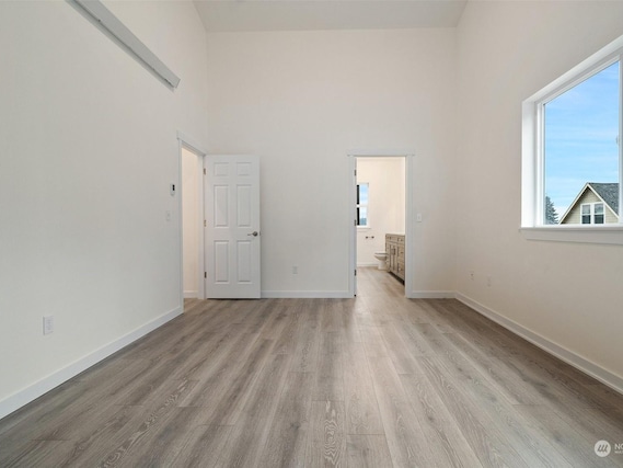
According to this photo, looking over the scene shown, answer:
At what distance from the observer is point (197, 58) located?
3.94 m

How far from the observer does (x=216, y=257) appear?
4.18m

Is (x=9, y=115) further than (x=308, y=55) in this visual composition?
No

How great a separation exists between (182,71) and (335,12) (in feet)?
6.99

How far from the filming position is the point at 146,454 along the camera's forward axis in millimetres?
1280

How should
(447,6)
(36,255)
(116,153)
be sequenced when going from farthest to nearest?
1. (447,6)
2. (116,153)
3. (36,255)

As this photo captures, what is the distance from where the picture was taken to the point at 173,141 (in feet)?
10.9

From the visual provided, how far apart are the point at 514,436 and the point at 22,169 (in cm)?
284

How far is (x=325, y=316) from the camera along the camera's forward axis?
3280 mm

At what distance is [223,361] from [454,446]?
1557 mm

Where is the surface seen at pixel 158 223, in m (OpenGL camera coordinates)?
(-1.53, 0.11, -3.04)

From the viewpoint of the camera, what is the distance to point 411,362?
81.9 inches

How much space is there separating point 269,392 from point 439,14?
480 cm

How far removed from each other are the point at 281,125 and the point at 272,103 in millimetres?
343

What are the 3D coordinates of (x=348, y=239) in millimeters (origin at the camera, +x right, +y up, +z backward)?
(541, -76, -4194)

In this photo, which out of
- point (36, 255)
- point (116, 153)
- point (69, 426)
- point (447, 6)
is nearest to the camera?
point (69, 426)

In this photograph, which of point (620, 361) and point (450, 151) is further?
point (450, 151)

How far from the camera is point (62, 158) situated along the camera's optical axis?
1.95m

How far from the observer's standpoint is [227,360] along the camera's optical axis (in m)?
2.19

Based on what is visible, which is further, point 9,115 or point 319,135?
point 319,135

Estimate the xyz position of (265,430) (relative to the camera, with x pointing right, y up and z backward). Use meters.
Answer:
(-0.21, -0.92, -1.40)

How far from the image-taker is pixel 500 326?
112 inches

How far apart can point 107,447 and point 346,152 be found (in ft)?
12.4
